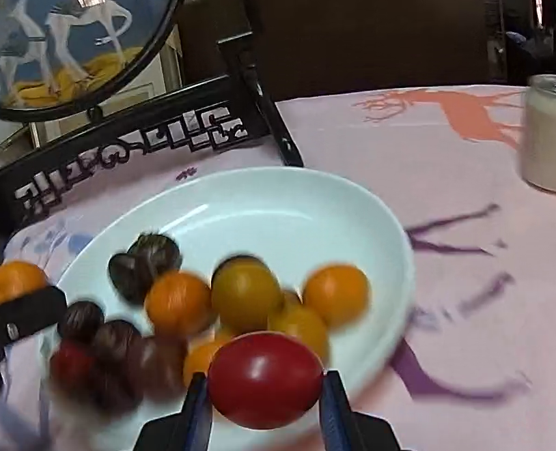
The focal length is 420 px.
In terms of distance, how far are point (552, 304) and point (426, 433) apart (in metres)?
0.12

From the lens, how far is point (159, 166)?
49.0cm

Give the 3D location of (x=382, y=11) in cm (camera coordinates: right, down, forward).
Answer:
(26.1, -54.9, 94.4)

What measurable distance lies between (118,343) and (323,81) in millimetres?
996

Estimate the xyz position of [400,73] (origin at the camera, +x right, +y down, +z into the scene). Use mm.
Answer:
(317, -404, 1019)

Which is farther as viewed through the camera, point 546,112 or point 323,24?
point 323,24

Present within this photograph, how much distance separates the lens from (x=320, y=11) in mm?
991

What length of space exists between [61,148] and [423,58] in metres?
0.89

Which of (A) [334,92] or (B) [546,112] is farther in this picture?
(A) [334,92]

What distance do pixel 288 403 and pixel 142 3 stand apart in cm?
41.1

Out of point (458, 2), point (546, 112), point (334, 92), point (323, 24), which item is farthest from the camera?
point (334, 92)

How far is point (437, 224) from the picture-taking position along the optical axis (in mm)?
300

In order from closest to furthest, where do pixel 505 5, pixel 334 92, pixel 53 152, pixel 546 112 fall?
pixel 546 112 < pixel 53 152 < pixel 505 5 < pixel 334 92

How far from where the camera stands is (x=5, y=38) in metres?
0.34

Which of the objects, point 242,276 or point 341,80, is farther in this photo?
point 341,80

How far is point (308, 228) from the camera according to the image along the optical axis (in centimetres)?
31.6

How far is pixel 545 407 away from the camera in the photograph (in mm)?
168

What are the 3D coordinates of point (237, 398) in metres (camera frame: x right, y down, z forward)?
(-0.011, 0.047, 0.109)

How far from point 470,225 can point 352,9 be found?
87.5cm

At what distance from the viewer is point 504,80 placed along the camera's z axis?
931 mm

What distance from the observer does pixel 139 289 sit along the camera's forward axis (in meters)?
0.28

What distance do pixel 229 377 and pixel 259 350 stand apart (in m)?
0.01

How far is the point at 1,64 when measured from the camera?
1.168 feet
